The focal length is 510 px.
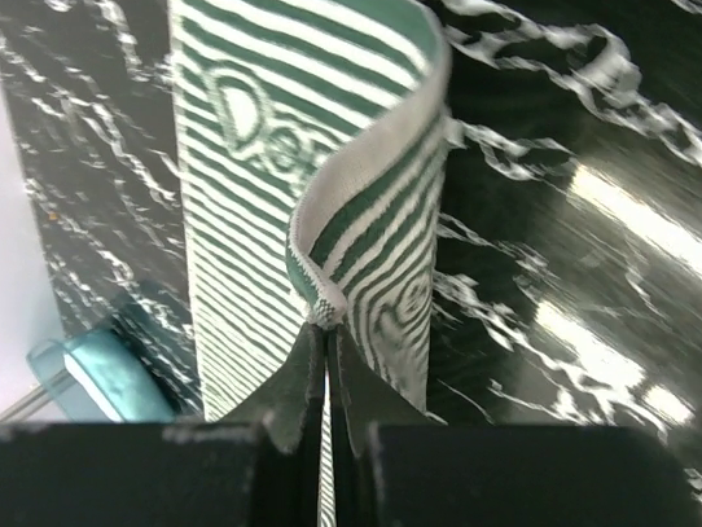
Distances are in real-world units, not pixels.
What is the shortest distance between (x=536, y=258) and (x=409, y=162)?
89mm

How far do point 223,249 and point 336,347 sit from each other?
0.338m

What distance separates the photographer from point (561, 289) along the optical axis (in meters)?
0.263

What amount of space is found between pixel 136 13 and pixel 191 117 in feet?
0.252

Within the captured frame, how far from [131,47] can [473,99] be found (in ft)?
0.887

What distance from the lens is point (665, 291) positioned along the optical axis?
232mm

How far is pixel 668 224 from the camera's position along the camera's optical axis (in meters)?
0.216

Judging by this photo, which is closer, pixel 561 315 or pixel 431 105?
pixel 431 105

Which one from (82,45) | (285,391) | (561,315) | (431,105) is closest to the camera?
(285,391)

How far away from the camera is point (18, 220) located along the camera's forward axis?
0.690 metres

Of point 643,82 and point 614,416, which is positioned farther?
point 614,416

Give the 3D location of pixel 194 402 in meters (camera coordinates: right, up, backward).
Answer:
(-0.219, -0.194, -0.701)

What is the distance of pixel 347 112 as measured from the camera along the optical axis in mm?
281

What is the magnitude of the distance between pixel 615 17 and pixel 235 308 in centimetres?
38.2

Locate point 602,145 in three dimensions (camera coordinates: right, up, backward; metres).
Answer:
(0.105, 0.049, -0.215)

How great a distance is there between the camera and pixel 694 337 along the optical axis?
235 millimetres

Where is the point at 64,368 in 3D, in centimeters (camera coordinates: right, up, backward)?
(-56.4, -20.7, -96.9)

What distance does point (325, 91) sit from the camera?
0.927ft

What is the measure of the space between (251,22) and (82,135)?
0.289m

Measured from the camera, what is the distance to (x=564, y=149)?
0.225 metres

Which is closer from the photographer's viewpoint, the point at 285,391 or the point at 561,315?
the point at 285,391

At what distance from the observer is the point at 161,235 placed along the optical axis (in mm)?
497

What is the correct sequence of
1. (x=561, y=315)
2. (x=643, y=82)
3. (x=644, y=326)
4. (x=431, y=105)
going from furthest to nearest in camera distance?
1. (x=561, y=315)
2. (x=644, y=326)
3. (x=431, y=105)
4. (x=643, y=82)
